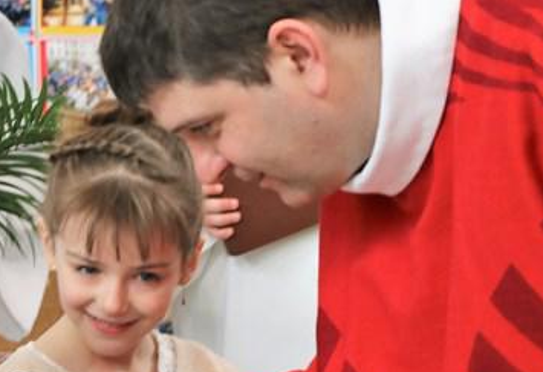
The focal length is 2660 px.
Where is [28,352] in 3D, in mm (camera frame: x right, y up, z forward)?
(-307, -210, 3340)

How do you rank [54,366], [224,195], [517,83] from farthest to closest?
1. [224,195]
2. [54,366]
3. [517,83]

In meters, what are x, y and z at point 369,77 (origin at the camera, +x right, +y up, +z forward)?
(0.08, 0.09, 2.23)

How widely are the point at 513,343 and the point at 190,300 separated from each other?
2006mm

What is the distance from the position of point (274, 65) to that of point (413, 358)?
1.31 feet

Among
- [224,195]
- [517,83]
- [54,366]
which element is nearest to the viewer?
[517,83]

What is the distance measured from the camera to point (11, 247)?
4.42 meters

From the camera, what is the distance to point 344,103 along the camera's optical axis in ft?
7.28

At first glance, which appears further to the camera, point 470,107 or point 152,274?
point 152,274

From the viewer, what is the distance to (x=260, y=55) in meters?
2.17

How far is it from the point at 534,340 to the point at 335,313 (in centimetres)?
48

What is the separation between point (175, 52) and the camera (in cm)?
217

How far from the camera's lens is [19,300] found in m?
4.44

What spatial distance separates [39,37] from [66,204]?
139cm

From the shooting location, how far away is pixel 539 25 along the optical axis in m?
2.05

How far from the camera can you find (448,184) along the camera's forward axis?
2.28 metres

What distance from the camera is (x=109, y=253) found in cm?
331

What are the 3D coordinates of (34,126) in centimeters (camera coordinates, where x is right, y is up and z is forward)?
(-37, 9, 418)

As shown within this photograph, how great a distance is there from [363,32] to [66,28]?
255 centimetres

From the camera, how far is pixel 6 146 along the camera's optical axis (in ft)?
13.6

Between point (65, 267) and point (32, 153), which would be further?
point (32, 153)

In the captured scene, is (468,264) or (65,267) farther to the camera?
(65,267)

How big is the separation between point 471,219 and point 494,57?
145 mm
